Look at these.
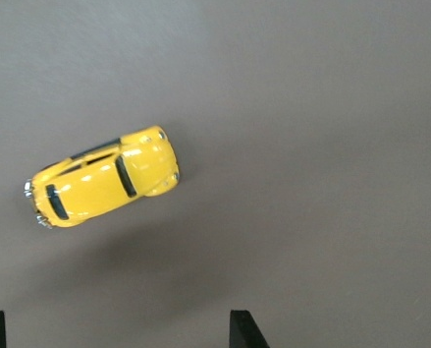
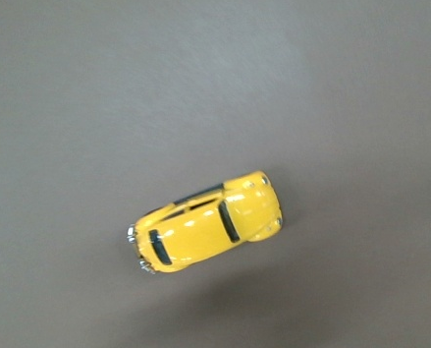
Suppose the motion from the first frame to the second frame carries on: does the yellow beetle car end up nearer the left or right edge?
right
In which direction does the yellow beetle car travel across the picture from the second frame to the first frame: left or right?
left
